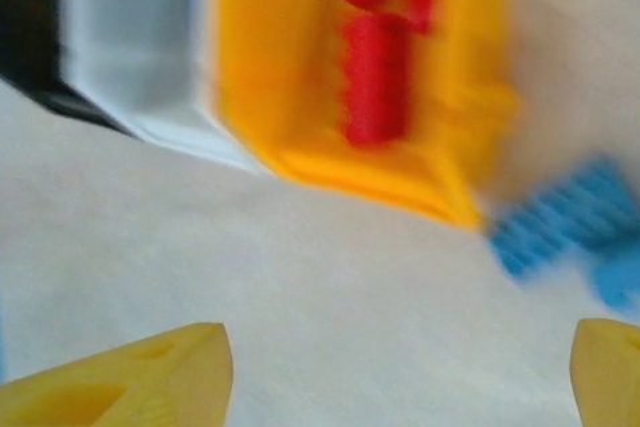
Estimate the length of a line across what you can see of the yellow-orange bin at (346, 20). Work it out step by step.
Real span: about 13.1 cm
Opposite edges: (218, 15), (509, 27)
Span in pixels = sqrt((509 - 218)^2 + (27 - 15)^2) = 291 px
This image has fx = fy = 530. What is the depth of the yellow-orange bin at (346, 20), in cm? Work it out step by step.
Distance = focal length * real span / span in pixels = 530 * 13.1 / 291 = 23.9 cm
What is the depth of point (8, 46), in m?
0.370
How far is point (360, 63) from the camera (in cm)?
24.8
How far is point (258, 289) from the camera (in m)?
0.355
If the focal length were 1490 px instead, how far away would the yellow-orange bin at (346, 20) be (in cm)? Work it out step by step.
Distance = focal length * real span / span in pixels = 1490 * 13.1 / 291 = 67.1 cm
